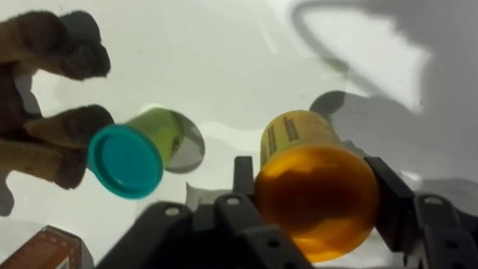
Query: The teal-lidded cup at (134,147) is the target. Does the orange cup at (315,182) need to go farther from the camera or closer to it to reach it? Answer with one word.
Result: Farther
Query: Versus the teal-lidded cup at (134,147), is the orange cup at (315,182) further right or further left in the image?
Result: Right
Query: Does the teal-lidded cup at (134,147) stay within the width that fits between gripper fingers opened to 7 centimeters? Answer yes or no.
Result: Yes
